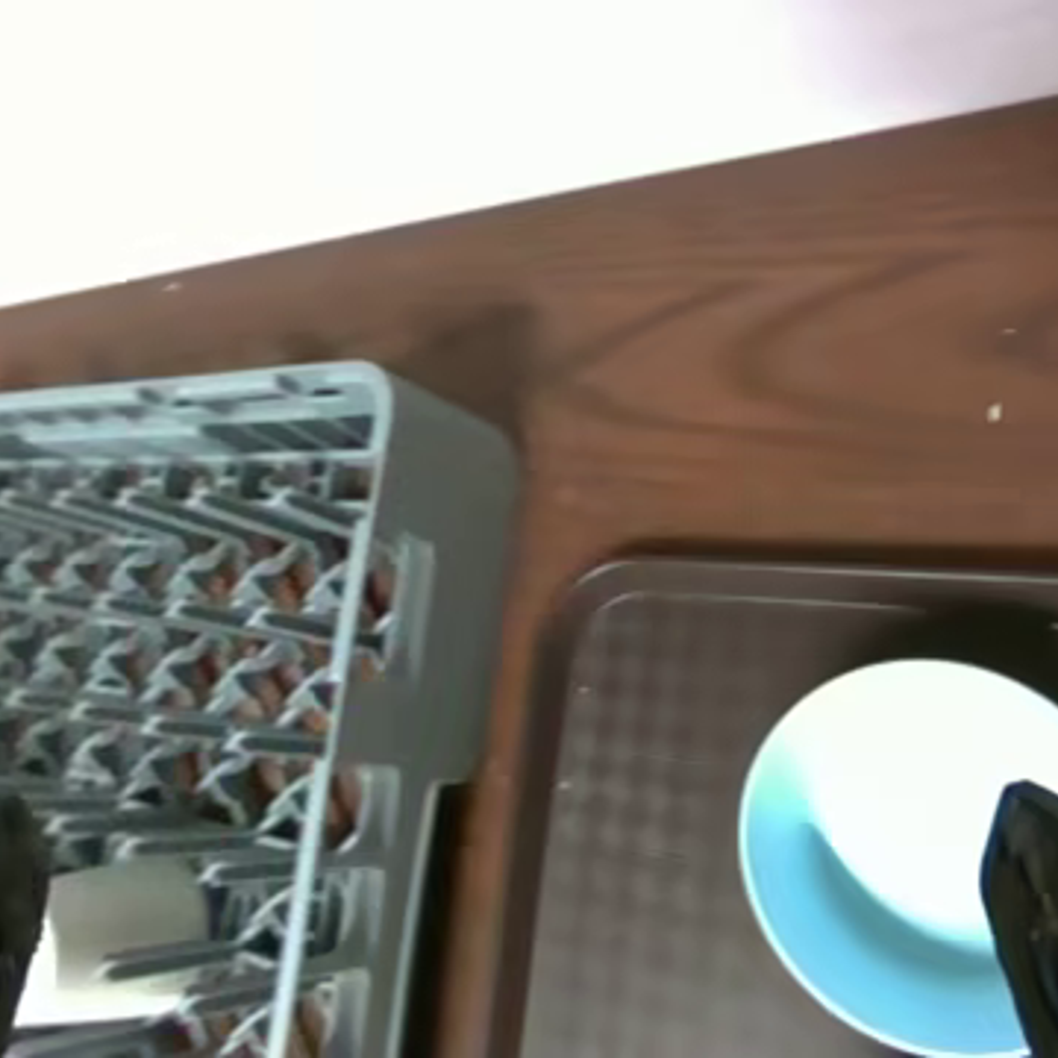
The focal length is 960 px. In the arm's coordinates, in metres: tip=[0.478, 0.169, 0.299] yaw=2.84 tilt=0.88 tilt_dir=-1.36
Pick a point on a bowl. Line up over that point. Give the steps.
Bowl: at (891, 753)
Spot straight below the gripper: (928, 845)
Gap right in the image ≈ -0.008 m
Gap up in the image ≈ 0.031 m
Image right, in the arm's axes = (cos(yaw), sin(yaw)) = (cos(2.84), sin(2.84)) = (-0.955, 0.297)
Image up, in the arm's axes = (-sin(yaw), cos(yaw)) = (-0.297, -0.955)
Move = gap right * image right + gap up * image up = -0.008 * (-0.955, 0.297) + 0.031 * (-0.297, -0.955) = (-0.002, -0.032) m
New position = tip + move = (0.478, 0.169) + (-0.002, -0.032) = (0.476, 0.137) m
Length of the move = sqrt((-0.002)^2 + (-0.032)^2) = 0.032 m
Already lined up (within 0.02 m)? 0.032 >= 0.02, so no
